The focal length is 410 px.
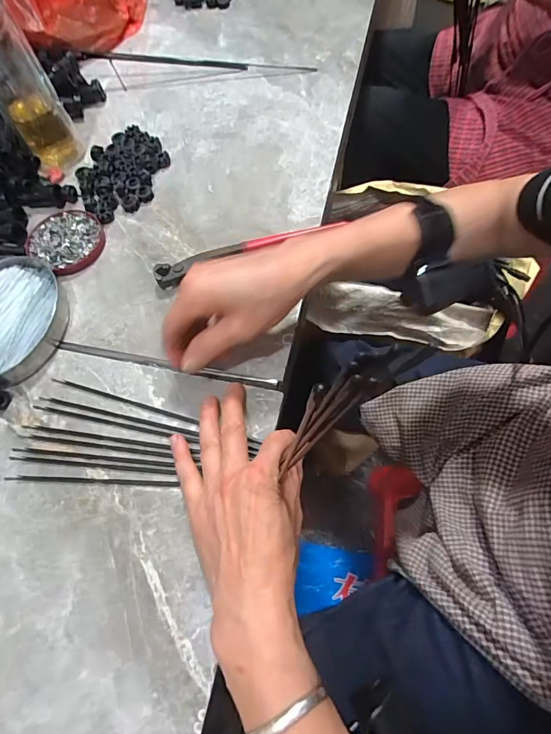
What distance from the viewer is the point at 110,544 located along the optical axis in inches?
12.56

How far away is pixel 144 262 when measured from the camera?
43.7 centimetres

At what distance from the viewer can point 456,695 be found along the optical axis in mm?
406

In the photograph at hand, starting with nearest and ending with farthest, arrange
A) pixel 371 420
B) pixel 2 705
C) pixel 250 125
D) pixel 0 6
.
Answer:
1. pixel 2 705
2. pixel 0 6
3. pixel 250 125
4. pixel 371 420

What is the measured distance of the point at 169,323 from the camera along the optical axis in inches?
12.31

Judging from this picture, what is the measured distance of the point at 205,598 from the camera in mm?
300

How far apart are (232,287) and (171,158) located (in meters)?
0.305

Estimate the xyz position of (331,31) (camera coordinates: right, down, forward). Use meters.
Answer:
(0.079, -0.475, 0.580)

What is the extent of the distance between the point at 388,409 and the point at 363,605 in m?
0.261

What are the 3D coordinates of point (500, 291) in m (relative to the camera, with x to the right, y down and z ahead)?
(0.336, -0.113, 0.610)

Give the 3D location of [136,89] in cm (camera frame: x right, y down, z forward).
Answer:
(-19.1, -38.2, 56.4)

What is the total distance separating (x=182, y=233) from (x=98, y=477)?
268 millimetres

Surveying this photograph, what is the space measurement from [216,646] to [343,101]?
581 millimetres

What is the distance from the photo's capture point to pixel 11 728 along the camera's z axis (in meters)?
0.274

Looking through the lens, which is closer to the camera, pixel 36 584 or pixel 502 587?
pixel 36 584

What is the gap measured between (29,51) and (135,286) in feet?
0.884

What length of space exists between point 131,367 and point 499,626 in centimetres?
42.9

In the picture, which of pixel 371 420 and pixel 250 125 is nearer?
pixel 250 125

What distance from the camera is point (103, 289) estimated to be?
427 mm

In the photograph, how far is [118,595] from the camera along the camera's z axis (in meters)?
0.304

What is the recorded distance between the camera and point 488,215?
1.150 feet

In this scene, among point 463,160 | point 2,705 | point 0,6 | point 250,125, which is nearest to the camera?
point 2,705

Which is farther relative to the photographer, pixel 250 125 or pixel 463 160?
pixel 463 160
